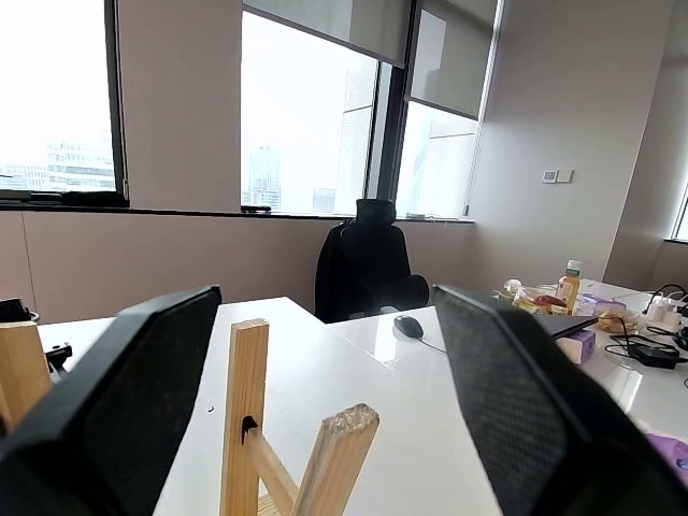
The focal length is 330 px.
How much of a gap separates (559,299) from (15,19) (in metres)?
2.164

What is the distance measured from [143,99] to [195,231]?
0.547 metres

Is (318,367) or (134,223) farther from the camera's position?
(134,223)

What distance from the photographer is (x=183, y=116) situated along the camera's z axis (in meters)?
1.384

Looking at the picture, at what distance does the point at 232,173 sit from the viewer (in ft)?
5.055

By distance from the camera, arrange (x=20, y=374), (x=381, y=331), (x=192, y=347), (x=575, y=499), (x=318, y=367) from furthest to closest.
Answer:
(x=381, y=331) → (x=318, y=367) → (x=20, y=374) → (x=192, y=347) → (x=575, y=499)

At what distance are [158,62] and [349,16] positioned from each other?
1061 mm

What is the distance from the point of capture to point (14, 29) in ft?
3.631

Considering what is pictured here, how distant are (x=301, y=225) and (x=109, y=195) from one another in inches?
33.18

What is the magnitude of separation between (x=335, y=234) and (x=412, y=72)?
1.242 meters

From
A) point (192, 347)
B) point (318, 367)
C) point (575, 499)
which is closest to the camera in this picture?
point (575, 499)

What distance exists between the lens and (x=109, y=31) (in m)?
1.223

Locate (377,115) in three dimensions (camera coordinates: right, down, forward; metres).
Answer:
(0.277, -1.034, 2.099)

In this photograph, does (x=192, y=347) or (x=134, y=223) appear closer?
(x=192, y=347)

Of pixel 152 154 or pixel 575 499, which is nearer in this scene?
pixel 575 499

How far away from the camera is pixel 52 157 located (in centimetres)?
126.7

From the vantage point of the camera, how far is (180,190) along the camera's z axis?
143.8cm

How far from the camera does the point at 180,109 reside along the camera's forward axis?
4.499ft

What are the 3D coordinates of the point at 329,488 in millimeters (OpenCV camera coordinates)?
(-2, 89, 137)

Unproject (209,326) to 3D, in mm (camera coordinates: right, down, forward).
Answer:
(-37, 14, 95)

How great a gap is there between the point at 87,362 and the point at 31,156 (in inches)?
66.30

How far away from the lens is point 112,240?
131.1 cm

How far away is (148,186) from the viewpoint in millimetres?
1378
